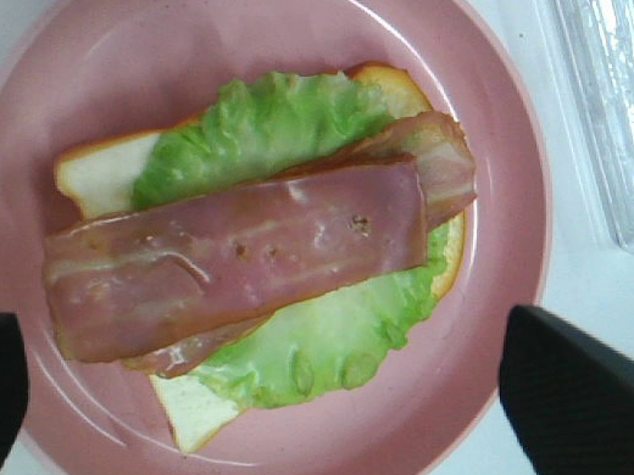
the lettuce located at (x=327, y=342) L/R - right
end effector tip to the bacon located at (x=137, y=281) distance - 7 cm
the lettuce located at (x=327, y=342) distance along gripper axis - 8 cm
